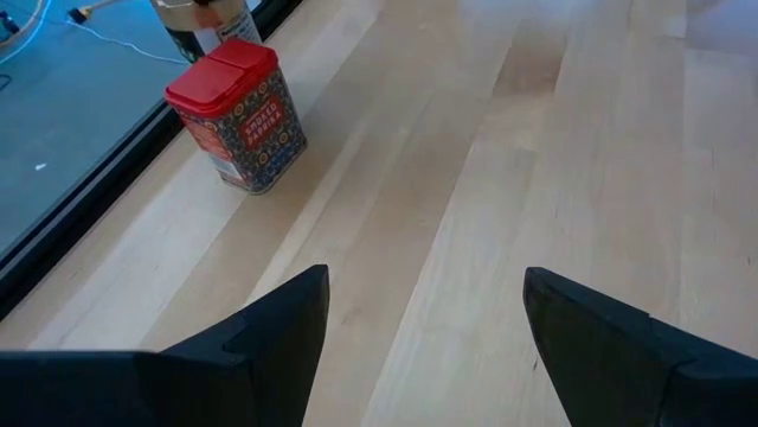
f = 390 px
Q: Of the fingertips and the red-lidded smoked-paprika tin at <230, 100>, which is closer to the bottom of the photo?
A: The fingertips are nearer the bottom of the photo than the red-lidded smoked-paprika tin at <230, 100>.
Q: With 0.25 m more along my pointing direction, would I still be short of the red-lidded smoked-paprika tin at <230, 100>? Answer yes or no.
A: No.
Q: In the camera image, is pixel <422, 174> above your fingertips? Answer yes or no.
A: Yes.
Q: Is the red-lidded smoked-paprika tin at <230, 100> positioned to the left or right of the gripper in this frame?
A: Should be left.
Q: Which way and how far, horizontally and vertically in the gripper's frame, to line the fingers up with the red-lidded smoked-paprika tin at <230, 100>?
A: Shift 0.100 m to the left and 0.044 m up.
